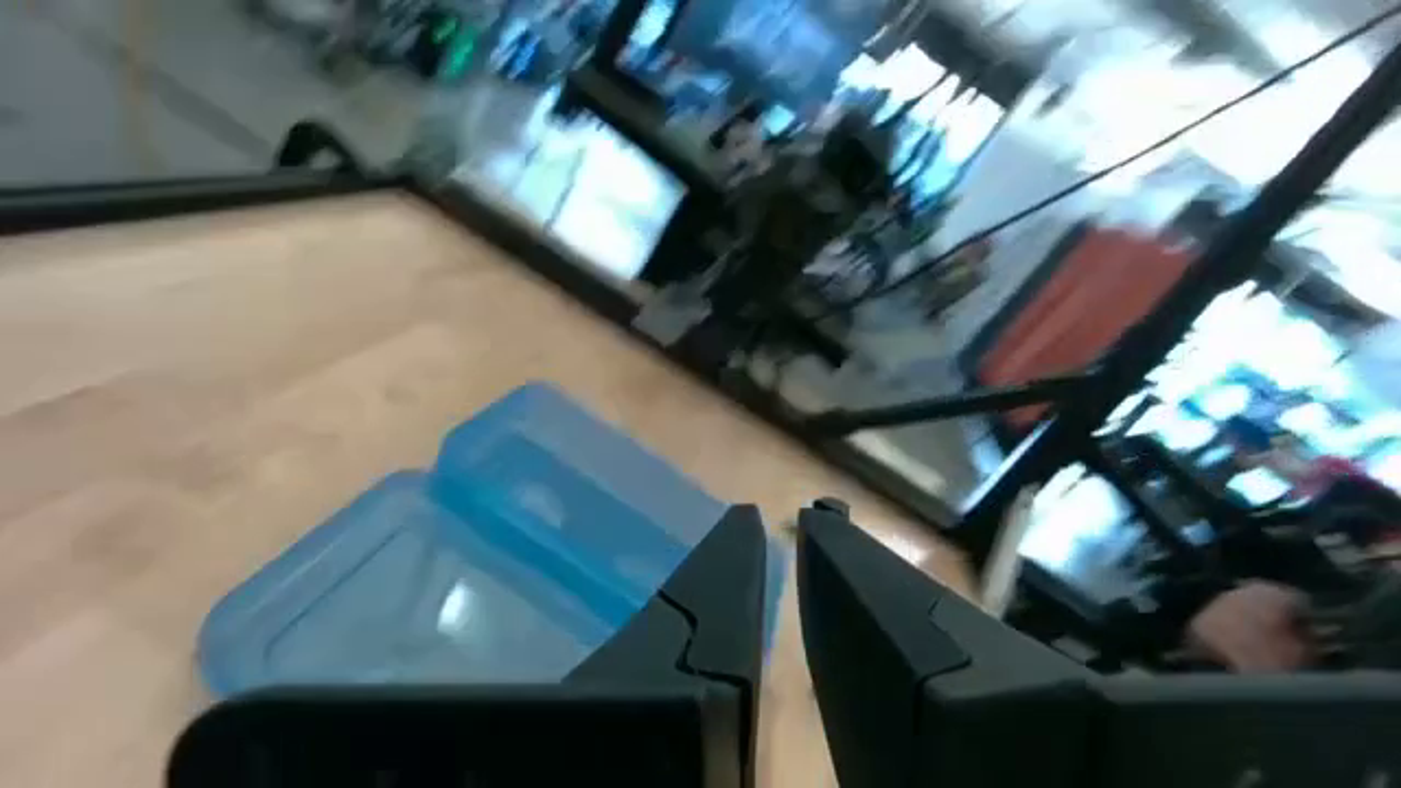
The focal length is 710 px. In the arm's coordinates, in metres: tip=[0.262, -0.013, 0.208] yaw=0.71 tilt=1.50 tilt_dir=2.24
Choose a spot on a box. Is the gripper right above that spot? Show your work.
Box: at (473, 546)
Spot straight below the gripper: below the image
Error right in the image ~ -0.024 m
Error up in the image ~ 0.228 m
Image right, in the arm's axes = (cos(yaw), sin(yaw)) = (cos(0.71), sin(0.71)) = (0.758, 0.652)
Image up, in the arm's axes = (-sin(yaw), cos(yaw)) = (-0.652, 0.758)
Move = error right * image right + error up * image up = -0.024 * (0.758, 0.652) + 0.228 * (-0.652, 0.758) = (-0.167, 0.157) m
Target = tip + move = (0.262, -0.013) + (-0.167, 0.157) = (0.095, 0.144) m
Distance to move = sqrt((-0.167)**2 + 0.157**2) = 0.229 m
Lined up (within 0.02 m)? 0.229 >= 0.02, so no
